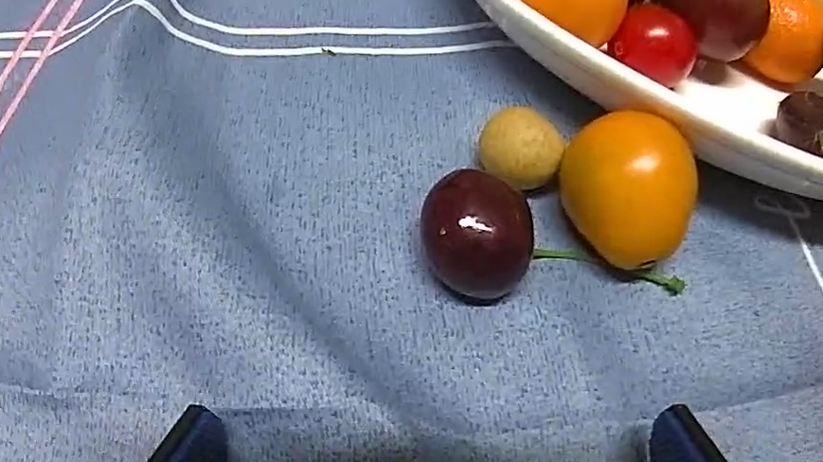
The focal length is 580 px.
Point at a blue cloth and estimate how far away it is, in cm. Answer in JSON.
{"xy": [64, 253], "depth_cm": 12.7}
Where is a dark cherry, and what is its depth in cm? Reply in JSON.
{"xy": [476, 234], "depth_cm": 12.8}
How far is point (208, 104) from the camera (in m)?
0.17
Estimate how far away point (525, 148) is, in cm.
15.0
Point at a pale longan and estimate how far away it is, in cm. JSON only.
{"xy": [521, 149], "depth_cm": 15.0}
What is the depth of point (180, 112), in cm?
15.9
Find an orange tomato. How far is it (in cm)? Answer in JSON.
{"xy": [628, 188], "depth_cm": 13.2}
